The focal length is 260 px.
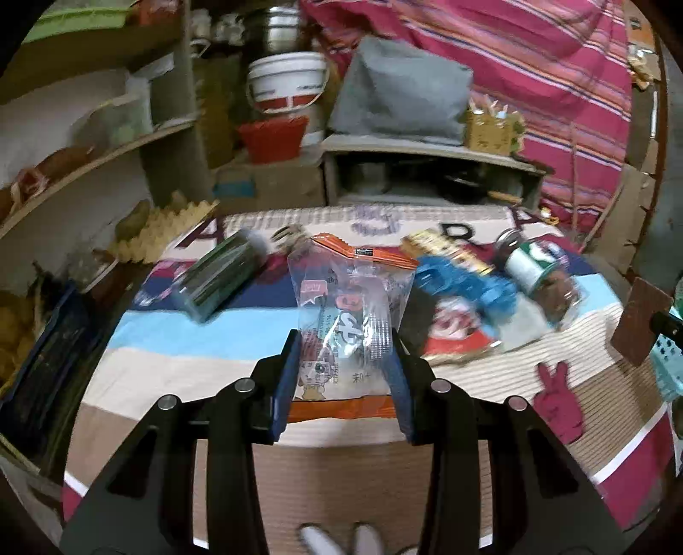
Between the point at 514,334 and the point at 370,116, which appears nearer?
the point at 514,334

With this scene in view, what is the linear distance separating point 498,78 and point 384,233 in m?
1.060

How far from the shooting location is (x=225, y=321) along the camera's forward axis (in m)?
0.272

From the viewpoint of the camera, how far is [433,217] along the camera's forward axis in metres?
0.428

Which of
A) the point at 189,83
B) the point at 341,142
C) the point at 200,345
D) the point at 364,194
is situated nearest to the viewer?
the point at 200,345

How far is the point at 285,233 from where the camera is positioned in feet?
1.170

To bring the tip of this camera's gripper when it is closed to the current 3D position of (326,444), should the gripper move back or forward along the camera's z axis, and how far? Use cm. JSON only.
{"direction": "forward", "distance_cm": 3.9}

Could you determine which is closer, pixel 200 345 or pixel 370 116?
pixel 200 345

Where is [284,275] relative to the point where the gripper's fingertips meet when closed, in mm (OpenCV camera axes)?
(-73, -31, 203)

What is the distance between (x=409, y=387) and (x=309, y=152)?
0.836 m

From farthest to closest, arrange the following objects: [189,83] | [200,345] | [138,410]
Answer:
[189,83], [200,345], [138,410]

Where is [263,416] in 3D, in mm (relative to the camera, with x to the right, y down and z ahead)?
(-22, 41, 65)

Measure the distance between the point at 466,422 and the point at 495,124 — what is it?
0.905m

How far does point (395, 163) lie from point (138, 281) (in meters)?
0.862

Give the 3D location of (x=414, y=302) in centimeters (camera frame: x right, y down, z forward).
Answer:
(6.3, 2.6, 22.1)

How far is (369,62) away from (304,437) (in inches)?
36.66

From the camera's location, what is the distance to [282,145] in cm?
70.6

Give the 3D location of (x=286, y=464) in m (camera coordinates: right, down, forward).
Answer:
(-0.041, 0.143, 0.155)

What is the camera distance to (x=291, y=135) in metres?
0.700

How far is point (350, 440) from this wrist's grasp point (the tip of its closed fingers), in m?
0.101

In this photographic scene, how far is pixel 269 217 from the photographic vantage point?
441mm

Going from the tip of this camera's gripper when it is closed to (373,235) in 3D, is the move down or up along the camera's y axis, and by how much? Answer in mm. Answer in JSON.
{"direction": "up", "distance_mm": 90}

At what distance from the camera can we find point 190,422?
0.200ft

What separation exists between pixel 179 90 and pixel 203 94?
0.419ft

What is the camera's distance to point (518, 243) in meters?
0.285

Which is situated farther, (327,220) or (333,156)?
(333,156)

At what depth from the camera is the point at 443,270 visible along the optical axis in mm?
257
